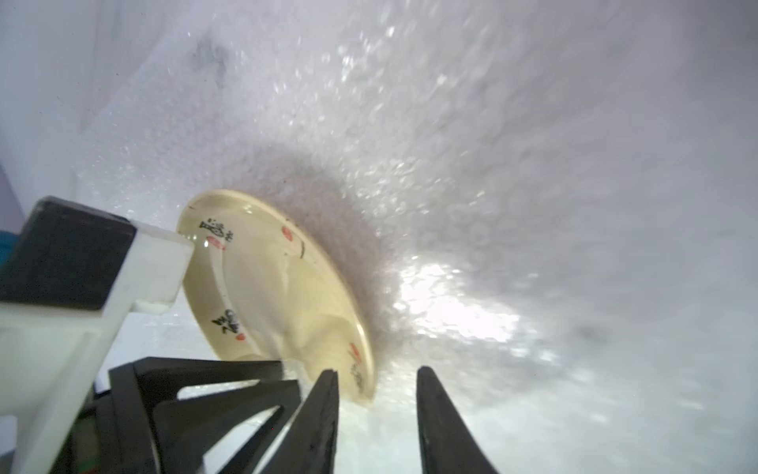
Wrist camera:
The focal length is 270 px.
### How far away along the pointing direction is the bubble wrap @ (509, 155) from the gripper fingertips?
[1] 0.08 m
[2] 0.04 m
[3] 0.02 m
[2] 0.04 m

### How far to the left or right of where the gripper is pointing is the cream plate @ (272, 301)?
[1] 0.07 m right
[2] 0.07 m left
[2] 0.07 m left

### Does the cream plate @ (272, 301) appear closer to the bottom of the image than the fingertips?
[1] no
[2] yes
[1] no

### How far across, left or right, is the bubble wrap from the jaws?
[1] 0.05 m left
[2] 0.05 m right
[2] 0.05 m right

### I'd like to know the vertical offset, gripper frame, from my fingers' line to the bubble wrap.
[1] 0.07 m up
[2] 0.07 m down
[1] 0.07 m up

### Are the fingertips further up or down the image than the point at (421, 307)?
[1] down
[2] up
[1] down

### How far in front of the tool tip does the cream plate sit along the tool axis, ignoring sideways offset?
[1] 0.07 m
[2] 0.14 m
[1] 0.07 m

